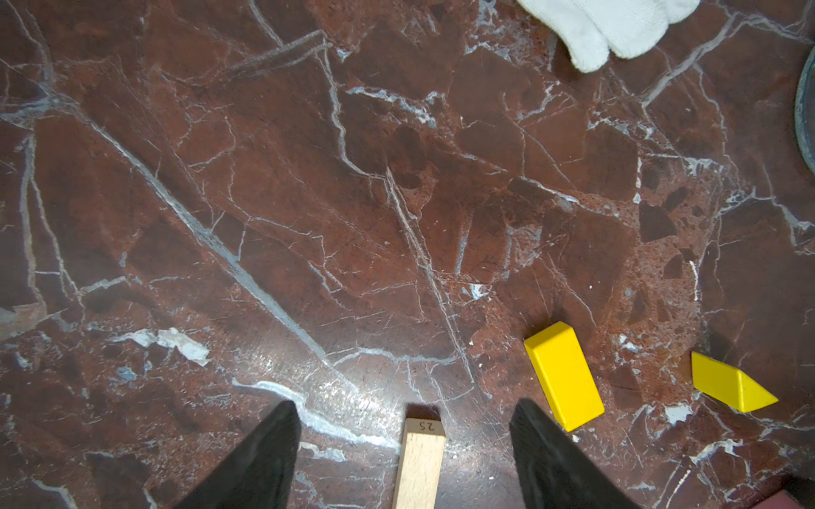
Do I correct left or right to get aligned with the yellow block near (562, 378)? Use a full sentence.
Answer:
To center on the yellow block near (562, 378), the arm must translate right.
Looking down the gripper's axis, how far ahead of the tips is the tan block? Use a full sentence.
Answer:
The gripper's remaining advance to be level with the tan block is 4.0 centimeters.
